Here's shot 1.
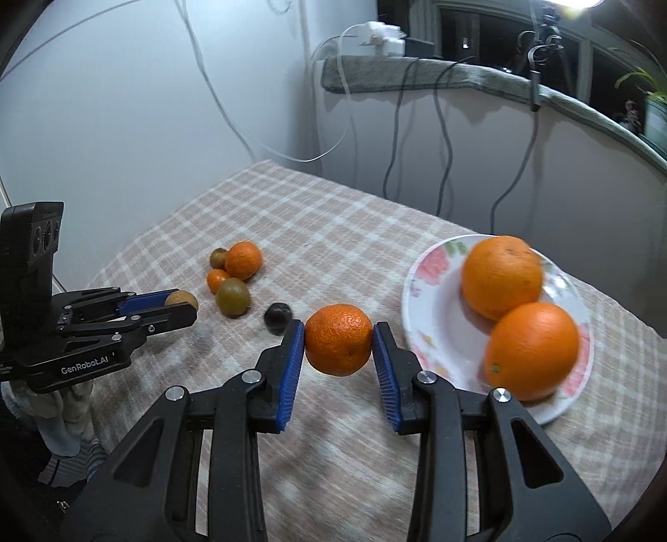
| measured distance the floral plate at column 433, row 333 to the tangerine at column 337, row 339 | 3.6 inches |
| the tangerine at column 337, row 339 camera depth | 4.4 inches |
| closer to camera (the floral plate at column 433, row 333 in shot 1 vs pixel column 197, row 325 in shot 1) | the floral plate at column 433, row 333 in shot 1 |
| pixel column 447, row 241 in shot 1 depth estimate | 8.6 inches |
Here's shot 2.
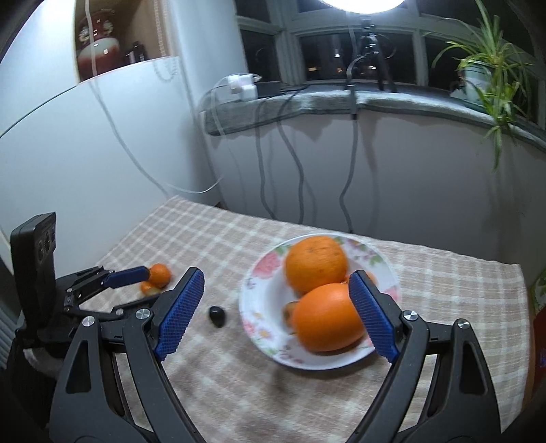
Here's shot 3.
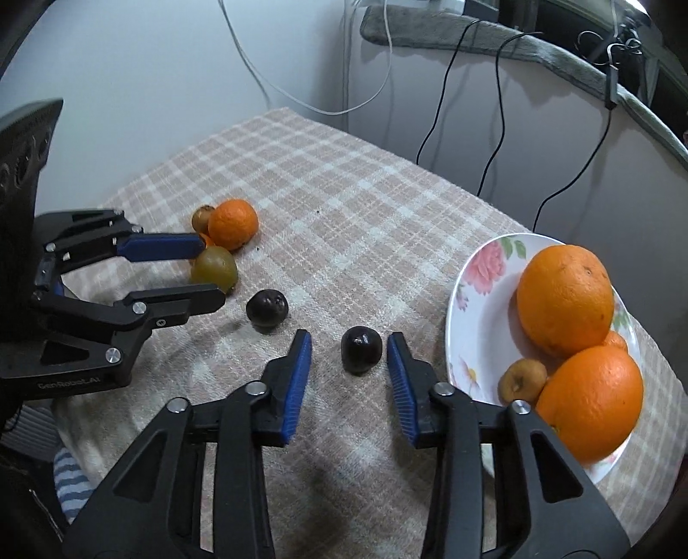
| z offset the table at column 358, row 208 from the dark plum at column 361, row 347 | 3.5 inches |
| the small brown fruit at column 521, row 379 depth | 4.2 inches |
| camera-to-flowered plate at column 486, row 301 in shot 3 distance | 5.6 inches |
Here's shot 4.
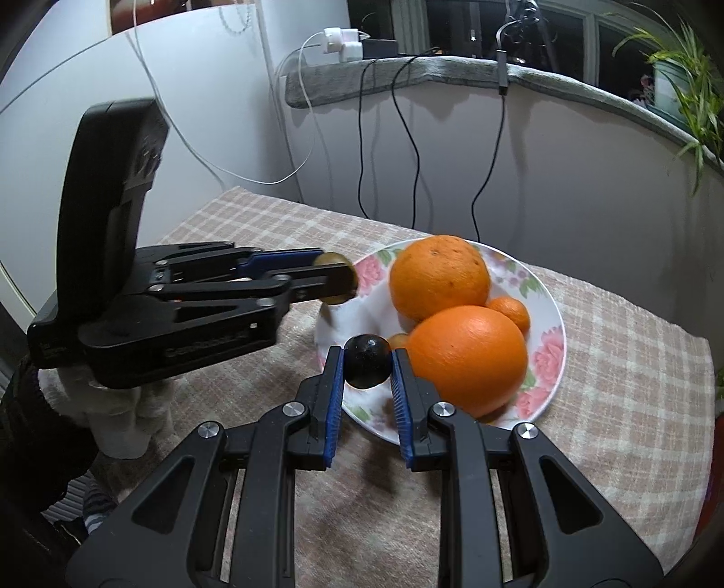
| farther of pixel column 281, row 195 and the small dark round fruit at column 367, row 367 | pixel column 281, row 195 |
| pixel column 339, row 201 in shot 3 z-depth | 8.7 inches |
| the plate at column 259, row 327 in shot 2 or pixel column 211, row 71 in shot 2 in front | the plate at column 259, row 327 in shot 2 |
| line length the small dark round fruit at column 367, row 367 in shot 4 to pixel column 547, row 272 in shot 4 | 9.3 inches |
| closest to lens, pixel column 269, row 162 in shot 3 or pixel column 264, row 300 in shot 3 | pixel column 264, row 300 in shot 3 |
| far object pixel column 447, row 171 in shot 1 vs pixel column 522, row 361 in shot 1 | pixel column 447, row 171 in shot 1 |
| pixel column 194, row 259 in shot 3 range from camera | 6.1 inches |
